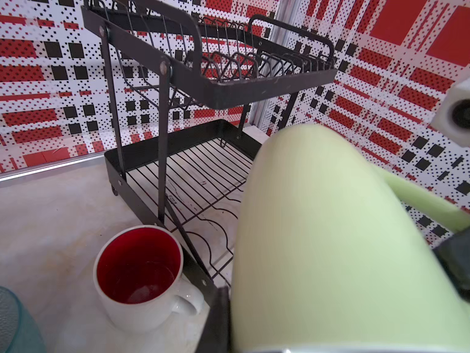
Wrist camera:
If every pixel's y were replaced by height minus y, which side would the white red-lined mug at pixel x=144, y=290 land on, right or left? Left.
If this image were displayed mirrored, would the white red-lined mug at pixel x=144, y=290 show up on the right or left half? Right.
